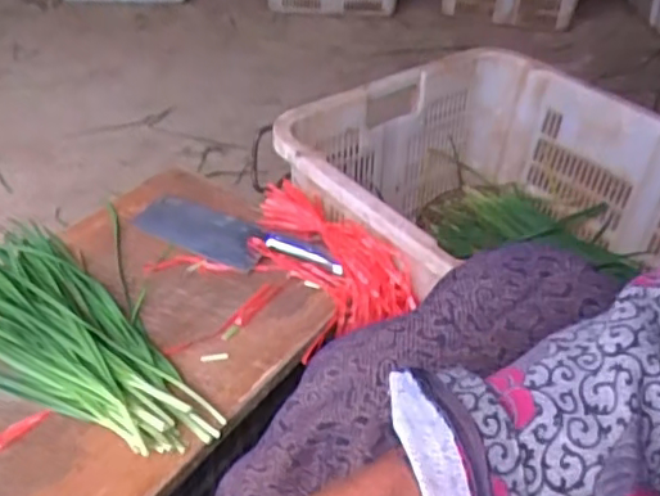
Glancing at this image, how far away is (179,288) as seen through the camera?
2.698ft

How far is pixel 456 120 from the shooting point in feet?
4.083

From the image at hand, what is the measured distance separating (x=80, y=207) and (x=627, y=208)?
1031 millimetres

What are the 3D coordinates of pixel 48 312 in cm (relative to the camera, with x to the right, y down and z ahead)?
(-28.9, 6.6, 73.3)

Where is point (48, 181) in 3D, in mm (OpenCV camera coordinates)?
(-597, -140, 1517)

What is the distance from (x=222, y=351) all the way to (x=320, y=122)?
0.420 metres

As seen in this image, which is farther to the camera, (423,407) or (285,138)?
(285,138)

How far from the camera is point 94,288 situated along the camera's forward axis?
30.76 inches

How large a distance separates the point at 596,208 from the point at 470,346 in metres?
0.796

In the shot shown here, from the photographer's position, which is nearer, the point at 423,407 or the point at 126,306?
the point at 423,407

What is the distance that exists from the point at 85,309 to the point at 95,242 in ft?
0.455

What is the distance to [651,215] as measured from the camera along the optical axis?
3.536ft

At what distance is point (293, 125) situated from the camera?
1010 millimetres

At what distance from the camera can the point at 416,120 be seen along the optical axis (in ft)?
3.939

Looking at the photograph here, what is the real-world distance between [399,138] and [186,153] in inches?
25.55

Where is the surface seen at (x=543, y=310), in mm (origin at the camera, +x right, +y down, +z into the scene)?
(143, 42, 481)

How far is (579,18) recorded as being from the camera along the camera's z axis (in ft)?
7.232

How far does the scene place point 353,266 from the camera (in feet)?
2.721

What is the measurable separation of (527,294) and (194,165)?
1261mm

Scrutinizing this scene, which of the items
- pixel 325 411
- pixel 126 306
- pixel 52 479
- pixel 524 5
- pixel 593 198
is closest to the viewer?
pixel 325 411

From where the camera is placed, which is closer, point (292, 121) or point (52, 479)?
point (52, 479)

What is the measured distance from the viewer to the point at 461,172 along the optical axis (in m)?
1.272

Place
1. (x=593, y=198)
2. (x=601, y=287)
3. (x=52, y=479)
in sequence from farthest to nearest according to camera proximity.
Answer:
1. (x=593, y=198)
2. (x=52, y=479)
3. (x=601, y=287)
